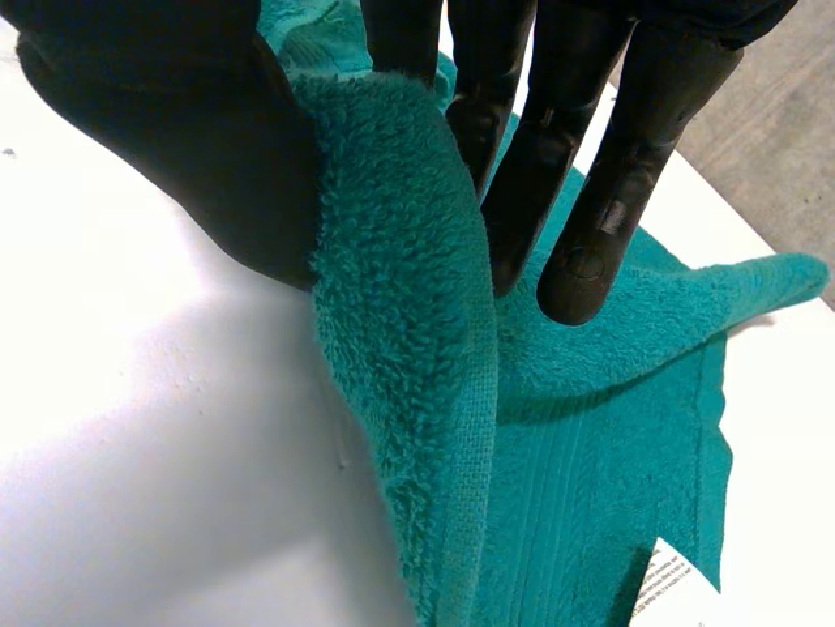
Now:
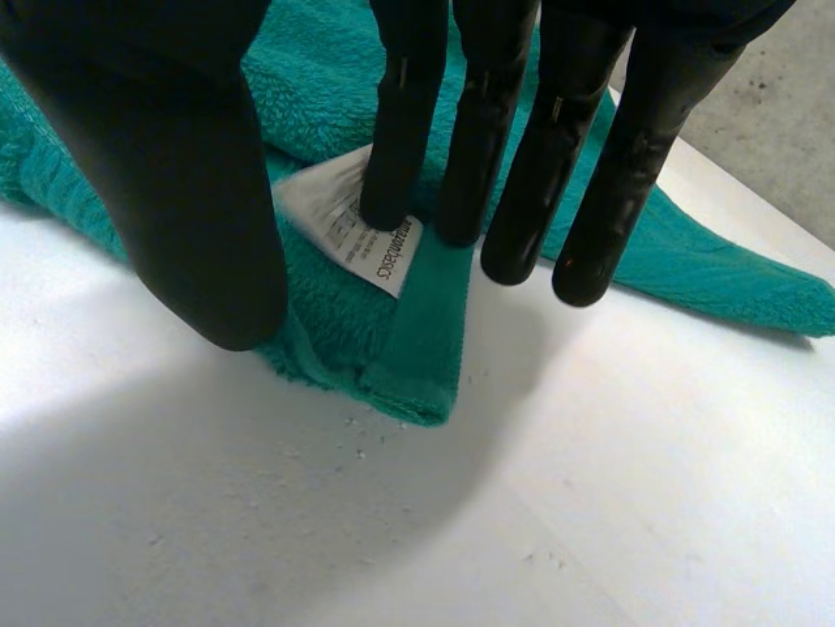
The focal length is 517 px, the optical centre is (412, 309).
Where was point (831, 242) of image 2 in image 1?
out of view
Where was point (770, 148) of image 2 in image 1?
out of view
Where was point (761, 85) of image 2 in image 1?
out of view
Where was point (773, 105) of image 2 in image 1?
out of view
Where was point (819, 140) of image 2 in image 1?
out of view
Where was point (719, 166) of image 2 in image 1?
out of view
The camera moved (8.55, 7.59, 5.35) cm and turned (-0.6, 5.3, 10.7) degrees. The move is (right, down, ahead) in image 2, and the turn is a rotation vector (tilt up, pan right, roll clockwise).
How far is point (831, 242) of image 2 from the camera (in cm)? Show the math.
Match in image 1: out of view, so can't triangulate
Depth ≈ 49.6 cm
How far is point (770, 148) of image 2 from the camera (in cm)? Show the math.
Match in image 1: out of view, so can't triangulate
Depth ≈ 50.5 cm
